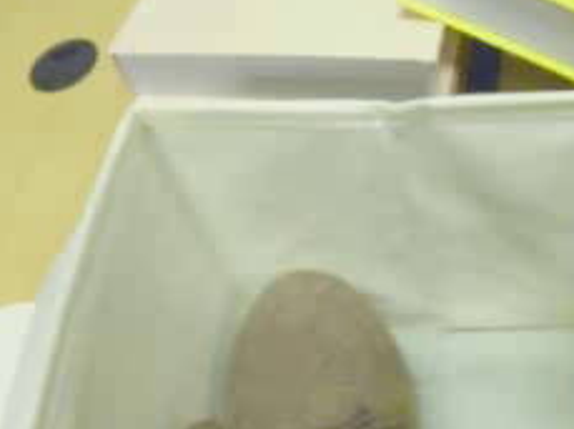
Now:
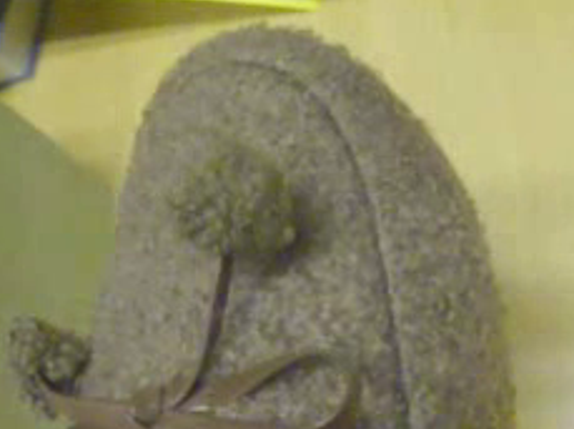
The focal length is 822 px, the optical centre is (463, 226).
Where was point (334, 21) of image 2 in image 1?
out of view
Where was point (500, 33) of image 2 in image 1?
out of view
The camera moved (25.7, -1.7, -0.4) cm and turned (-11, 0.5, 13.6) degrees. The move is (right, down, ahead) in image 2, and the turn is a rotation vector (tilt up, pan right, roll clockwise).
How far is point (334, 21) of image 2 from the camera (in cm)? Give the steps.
Same point in image 1: out of view, so can't triangulate
Estimated depth ≈ 42.1 cm
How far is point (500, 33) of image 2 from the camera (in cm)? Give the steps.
Same point in image 1: out of view, so can't triangulate
Estimated depth ≈ 40.0 cm
